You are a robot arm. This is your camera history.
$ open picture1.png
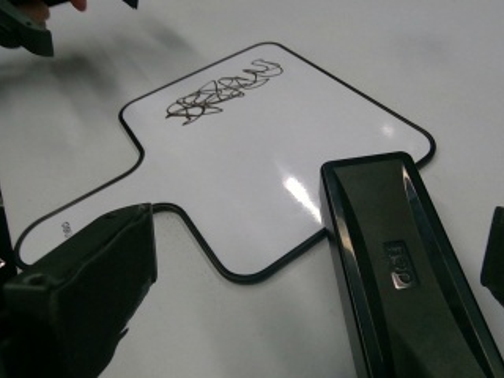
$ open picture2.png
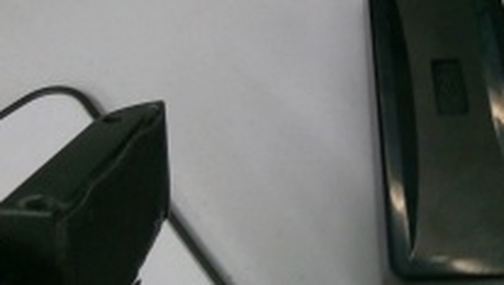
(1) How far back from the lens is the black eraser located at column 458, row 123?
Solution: 16.2 cm.
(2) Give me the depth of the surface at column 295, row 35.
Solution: 21.9 cm.
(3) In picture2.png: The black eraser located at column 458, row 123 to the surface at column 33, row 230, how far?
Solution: 13.2 cm.
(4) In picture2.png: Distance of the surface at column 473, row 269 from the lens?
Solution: 14.4 cm.
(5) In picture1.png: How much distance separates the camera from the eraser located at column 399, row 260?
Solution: 14.0 cm.
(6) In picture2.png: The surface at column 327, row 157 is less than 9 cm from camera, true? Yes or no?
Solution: No.
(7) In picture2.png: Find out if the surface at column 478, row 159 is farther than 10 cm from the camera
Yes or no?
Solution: Yes.
